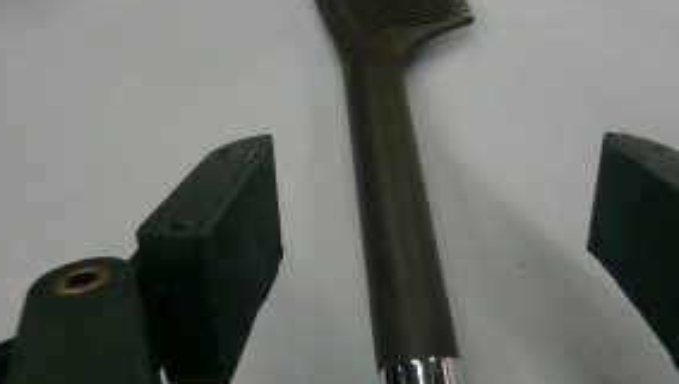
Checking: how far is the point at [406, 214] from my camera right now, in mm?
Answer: 131 mm
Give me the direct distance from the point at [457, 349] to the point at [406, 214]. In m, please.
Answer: 0.035 m
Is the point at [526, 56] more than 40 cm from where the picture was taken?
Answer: nope
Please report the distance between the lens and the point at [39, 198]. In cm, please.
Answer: 20.3 cm
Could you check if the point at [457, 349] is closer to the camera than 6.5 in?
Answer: yep
